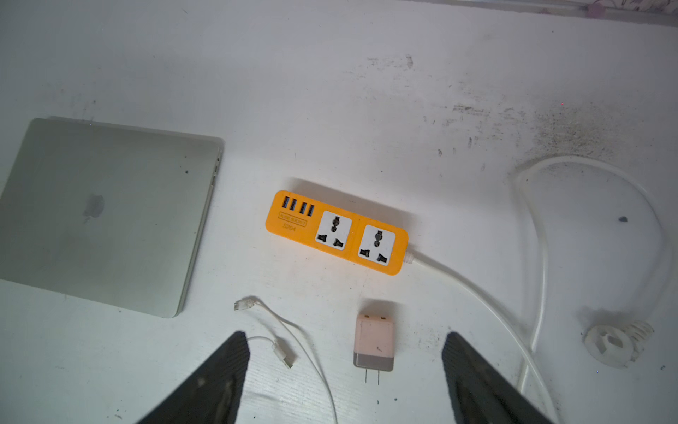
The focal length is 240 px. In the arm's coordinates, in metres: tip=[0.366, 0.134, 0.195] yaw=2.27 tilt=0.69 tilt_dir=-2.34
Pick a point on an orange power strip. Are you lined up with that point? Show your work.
Orange power strip: at (342, 233)
Going straight down, the gripper lands at: (354, 295)
Gap right in the image ≈ -0.011 m
Gap up in the image ≈ 0.064 m
Image right, in the arm's axes = (cos(yaw), sin(yaw)) = (cos(2.27), sin(2.27)) = (-0.644, 0.765)
Image up, in the arm's axes = (-sin(yaw), cos(yaw)) = (-0.765, -0.644)
Move = gap right × image right + gap up × image up = -0.011 × (-0.644, 0.765) + 0.064 × (-0.765, -0.644) = (-0.042, -0.050) m
Goal = tip + move = (0.366, 0.134) + (-0.042, -0.050) = (0.324, 0.084) m
Length of the move = √((-0.042)² + (-0.050)²) = 0.065 m
Lined up (within 0.02 m)? 0.065 ≥ 0.02, so no
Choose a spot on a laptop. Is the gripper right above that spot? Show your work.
Laptop: at (104, 200)
Going straight down, the gripper lands at: (354, 295)
Gap right in the image ≈ -0.324 m
Gap up in the image ≈ 0.106 m
Image right, in the arm's axes = (cos(yaw), sin(yaw)) = (cos(2.27), sin(2.27)) = (-0.644, 0.765)
Image up, in the arm's axes = (-sin(yaw), cos(yaw)) = (-0.765, -0.644)
Move = gap right × image right + gap up × image up = -0.324 × (-0.644, 0.765) + 0.106 × (-0.765, -0.644) = (0.128, -0.316) m
Goal = tip + move = (0.366, 0.134) + (0.128, -0.316) = (0.494, -0.182) m
Length of the move = √(0.128² + (-0.316)²) = 0.341 m
Lined up (within 0.02 m)? 0.341 ≥ 0.02, so no
